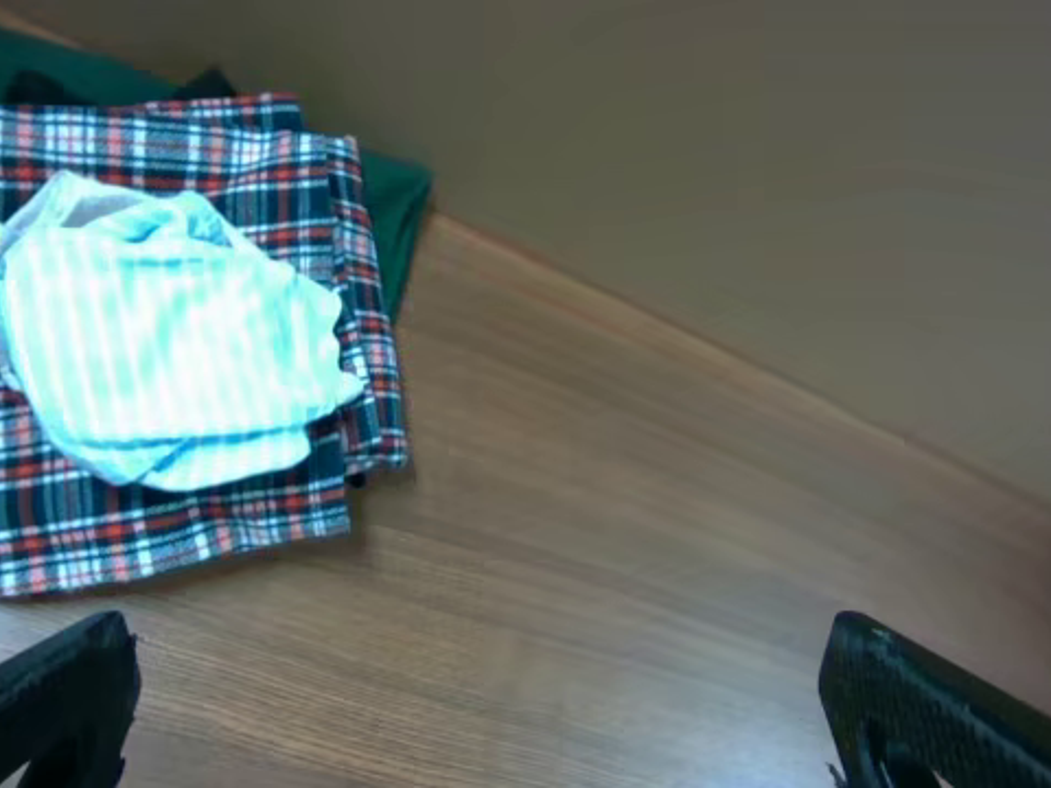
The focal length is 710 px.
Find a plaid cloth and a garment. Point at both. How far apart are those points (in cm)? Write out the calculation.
Plaid cloth: pixel (42, 532), depth ≈ 33.7 cm
Garment: pixel (156, 331), depth ≈ 31.4 cm
Difference across the image ≈ 11.5 cm
Depth difference = 33.7 - 31.4 = 2.3 cm
Distance = √(difference across the image² + depth difference²) = √(11.5² + 2.3²) = 11.7 cm
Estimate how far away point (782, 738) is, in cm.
49.9
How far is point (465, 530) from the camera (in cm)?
46.5
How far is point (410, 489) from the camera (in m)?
0.462
